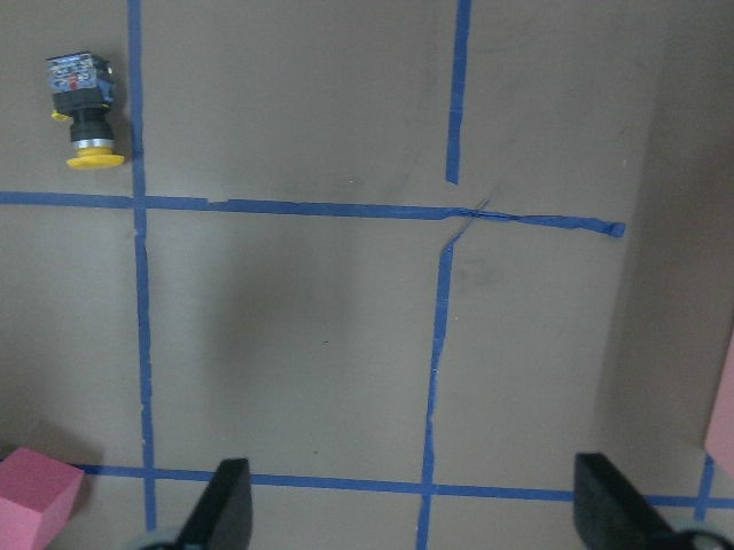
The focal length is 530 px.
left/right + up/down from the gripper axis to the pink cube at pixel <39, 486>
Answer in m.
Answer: 0.280 m left / 0.139 m down
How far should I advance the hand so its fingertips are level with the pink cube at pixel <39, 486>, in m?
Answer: approximately 0.251 m
